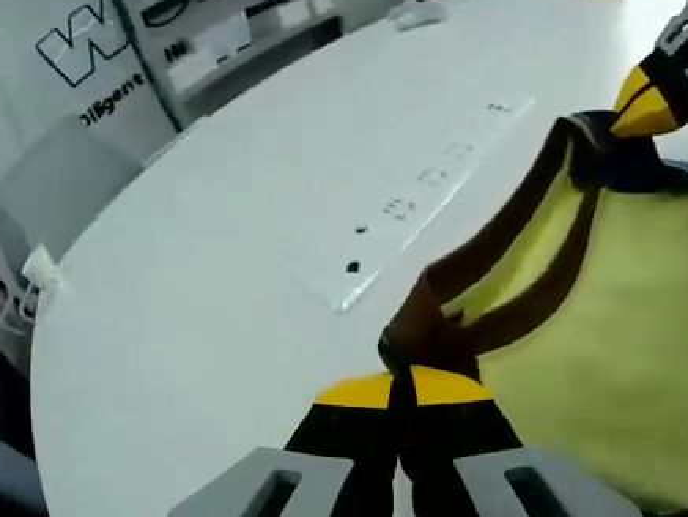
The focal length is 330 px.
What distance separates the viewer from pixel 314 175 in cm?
32.7

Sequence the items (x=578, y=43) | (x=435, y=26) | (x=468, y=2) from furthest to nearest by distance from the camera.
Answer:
1. (x=468, y=2)
2. (x=435, y=26)
3. (x=578, y=43)

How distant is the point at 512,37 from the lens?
0.43 metres

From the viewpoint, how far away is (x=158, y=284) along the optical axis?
31.3 centimetres

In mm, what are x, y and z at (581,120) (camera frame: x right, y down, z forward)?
(152, -88, 163)

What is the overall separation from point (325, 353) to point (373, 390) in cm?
10.7

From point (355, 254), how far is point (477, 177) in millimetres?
114

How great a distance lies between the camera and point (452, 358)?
13.5 centimetres

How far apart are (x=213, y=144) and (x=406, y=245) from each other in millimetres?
435

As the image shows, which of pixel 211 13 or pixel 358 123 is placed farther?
pixel 211 13

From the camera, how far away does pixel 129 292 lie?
33.0cm

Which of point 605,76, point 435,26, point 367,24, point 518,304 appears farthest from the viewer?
point 367,24

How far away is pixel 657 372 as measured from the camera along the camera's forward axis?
10.0 cm

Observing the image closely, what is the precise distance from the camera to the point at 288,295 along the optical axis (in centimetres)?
23.8

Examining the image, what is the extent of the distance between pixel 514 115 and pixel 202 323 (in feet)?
1.13

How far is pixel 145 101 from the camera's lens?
1745mm

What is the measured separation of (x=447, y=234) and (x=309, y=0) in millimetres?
2157

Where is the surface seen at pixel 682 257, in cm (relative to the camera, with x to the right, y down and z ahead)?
(19.1, 0.8, 11.9)

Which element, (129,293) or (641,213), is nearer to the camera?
(641,213)

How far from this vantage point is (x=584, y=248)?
0.16 m

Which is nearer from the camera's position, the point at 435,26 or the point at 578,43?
the point at 578,43

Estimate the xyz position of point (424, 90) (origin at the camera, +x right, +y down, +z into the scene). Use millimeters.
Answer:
(95, -210, 373)

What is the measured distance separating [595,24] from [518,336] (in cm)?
67.3
